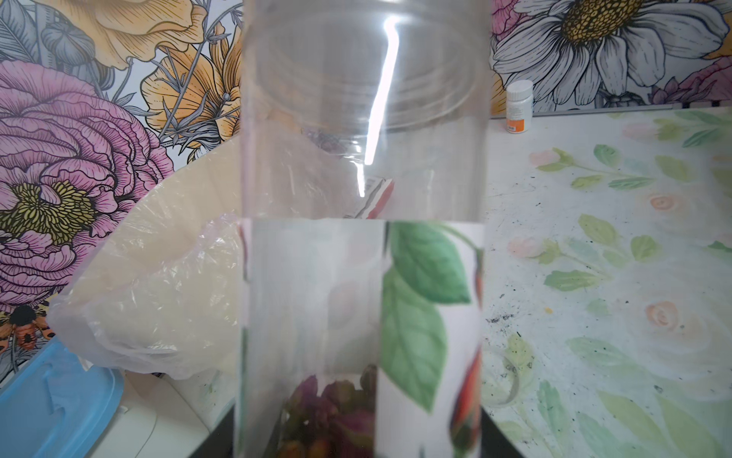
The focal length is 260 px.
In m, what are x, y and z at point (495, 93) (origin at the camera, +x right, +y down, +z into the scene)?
(0.333, -0.291, 0.624)

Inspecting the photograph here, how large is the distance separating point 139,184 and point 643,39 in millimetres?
897

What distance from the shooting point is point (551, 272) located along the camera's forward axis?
0.329m

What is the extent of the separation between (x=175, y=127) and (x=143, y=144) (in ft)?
0.196

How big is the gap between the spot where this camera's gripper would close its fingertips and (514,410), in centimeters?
26.3

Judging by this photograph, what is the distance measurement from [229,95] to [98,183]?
27.0 centimetres

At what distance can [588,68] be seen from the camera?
1.639 feet

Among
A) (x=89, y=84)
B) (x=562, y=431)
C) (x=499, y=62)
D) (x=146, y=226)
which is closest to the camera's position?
(x=562, y=431)

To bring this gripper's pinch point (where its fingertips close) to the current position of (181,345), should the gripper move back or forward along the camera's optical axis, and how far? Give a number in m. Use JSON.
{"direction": "forward", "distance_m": 0.105}

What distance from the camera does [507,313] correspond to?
0.320m

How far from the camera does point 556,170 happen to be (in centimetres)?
42.4

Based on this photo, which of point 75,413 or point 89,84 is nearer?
point 75,413

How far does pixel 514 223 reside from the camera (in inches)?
15.55

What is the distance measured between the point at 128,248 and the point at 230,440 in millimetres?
323

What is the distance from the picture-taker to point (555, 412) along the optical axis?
249 millimetres

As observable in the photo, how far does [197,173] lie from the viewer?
0.349 meters

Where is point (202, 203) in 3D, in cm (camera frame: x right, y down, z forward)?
(-22.0, -2.4, 36.4)

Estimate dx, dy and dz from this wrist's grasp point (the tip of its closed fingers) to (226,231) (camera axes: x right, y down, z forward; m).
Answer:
(-0.090, -0.044, 0.080)

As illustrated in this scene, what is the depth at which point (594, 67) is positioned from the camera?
1.615 ft

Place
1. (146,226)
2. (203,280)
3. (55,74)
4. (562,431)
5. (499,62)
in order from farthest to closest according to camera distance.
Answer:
(499,62) > (55,74) > (146,226) > (562,431) > (203,280)

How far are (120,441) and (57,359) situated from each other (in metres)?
0.167

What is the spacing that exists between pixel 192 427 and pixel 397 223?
455 millimetres

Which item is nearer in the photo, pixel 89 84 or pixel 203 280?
pixel 203 280

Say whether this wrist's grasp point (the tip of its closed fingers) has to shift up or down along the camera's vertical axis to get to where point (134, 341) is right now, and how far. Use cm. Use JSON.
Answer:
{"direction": "down", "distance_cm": 3.4}

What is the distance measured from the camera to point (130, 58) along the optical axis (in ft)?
1.365

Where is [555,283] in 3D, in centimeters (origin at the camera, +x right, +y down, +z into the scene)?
(24.6, 7.2, 32.0)

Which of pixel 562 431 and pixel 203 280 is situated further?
pixel 562 431
